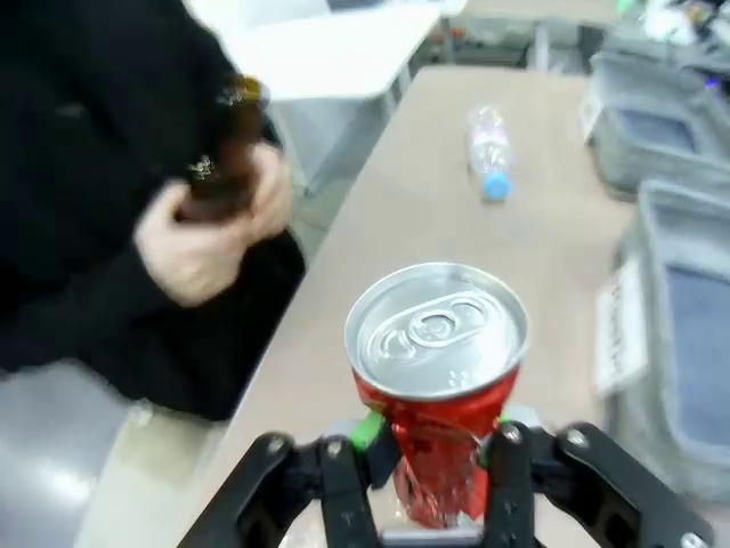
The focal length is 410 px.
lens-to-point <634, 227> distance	33.3 centimetres
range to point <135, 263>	30.4 centimetres
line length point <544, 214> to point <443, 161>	16.4 centimetres
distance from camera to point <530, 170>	50.7 centimetres
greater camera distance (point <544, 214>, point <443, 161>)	Point <443, 161>
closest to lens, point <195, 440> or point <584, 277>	Point <584, 277>
